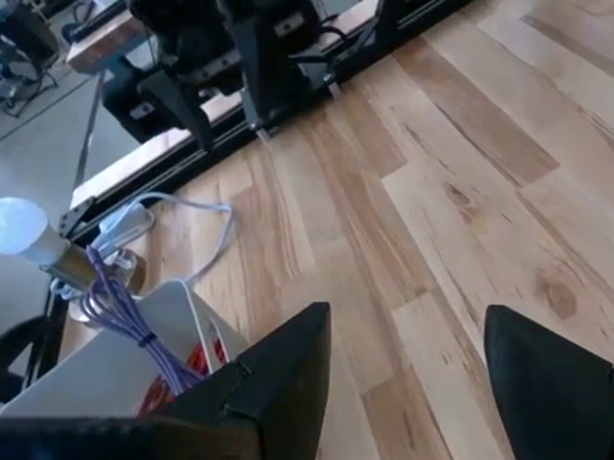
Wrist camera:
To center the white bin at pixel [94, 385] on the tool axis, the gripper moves 24.2 cm left and 17.9 cm down.
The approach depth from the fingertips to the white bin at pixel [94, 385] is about 22.3 cm.
